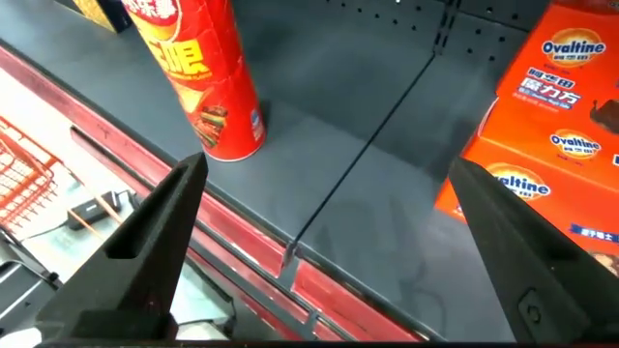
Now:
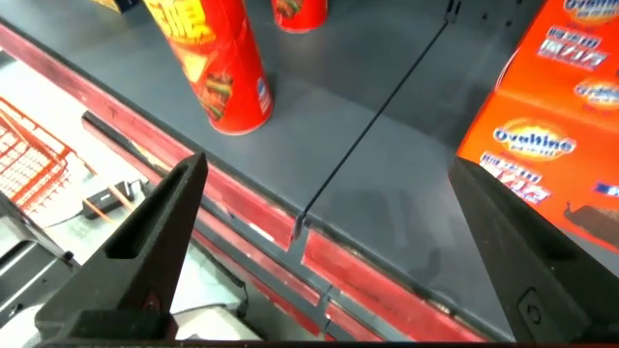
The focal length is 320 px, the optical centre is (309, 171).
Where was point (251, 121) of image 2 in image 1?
[244, 149]
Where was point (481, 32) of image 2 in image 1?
[466, 65]
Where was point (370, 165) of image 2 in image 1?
[360, 195]
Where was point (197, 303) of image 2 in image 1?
[183, 319]
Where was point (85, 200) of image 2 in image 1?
[70, 210]
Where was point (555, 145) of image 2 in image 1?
[533, 188]
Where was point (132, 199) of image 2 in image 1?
[119, 210]
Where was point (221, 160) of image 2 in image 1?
[214, 186]
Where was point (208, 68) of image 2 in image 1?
[203, 101]
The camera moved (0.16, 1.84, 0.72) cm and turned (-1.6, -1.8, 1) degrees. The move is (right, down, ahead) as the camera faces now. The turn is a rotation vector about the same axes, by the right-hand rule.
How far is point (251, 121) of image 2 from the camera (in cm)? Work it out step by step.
Same point in image 1: (244, 149)
Lens distortion: small
Corrected for the turn = (244, 149) rotated by (1.6, 1.8, -1) degrees = (254, 141)
Shift in y = 141 - 121 = 20 px
Pixels from centre = 141 - 171 = -30 px
Depth = (focal length * move down - pixels from centre * move ahead) / shift = (320 * 1.84 - (-30) * 0.72) / 20 = (588.8 - (-21.6)) / 20 = 610.4 / 20 = 30.5 cm
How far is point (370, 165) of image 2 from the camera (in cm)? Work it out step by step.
Same point in image 1: (360, 195)
Lens distortion: small
Corrected for the turn = (360, 195) rotated by (1.6, 1.8, -1) degrees = (371, 185)
Shift in y = 185 - 165 = 20 px
Pixels from centre = 185 - 171 = 14 px
Depth = (focal length * move down - pixels from centre * move ahead) / shift = (320 * 1.84 - 14 * 0.72) / 20 = (588.8 - 10.08) / 20 = 578.72 / 20 = 28.9 cm
